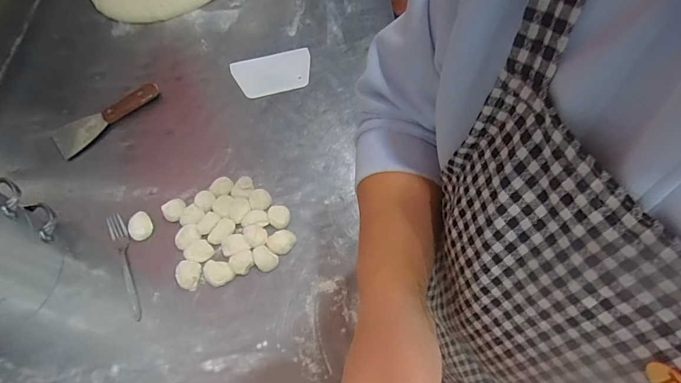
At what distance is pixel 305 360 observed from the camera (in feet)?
1.623

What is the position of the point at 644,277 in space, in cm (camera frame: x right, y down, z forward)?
(13.6, 3.9, 17.7)

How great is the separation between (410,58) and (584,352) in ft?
0.736

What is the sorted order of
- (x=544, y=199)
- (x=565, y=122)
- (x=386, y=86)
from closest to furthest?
(x=565, y=122) → (x=544, y=199) → (x=386, y=86)

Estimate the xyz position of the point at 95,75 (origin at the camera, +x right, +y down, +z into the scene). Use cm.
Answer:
(-46.5, -22.0, 74.8)

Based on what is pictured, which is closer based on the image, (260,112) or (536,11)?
(536,11)

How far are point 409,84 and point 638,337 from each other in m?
0.220

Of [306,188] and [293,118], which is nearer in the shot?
[306,188]

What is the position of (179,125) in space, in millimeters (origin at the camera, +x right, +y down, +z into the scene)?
(-278, -114, 683)

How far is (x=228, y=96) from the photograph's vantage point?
0.712 meters

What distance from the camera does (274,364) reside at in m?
0.494

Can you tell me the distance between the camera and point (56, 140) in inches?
26.23

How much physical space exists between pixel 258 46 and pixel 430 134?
0.569m

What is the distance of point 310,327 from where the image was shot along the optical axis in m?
0.514

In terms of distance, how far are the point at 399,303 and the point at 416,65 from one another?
0.176 meters

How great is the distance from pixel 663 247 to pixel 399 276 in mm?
146

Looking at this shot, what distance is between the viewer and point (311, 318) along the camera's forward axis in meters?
0.520

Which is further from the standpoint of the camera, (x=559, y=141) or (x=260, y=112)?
(x=260, y=112)

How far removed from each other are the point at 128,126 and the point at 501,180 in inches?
25.87

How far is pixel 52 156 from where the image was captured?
0.648m

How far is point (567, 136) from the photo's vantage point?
187mm

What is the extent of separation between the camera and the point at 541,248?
8.48 inches

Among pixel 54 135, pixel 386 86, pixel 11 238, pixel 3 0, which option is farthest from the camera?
pixel 3 0
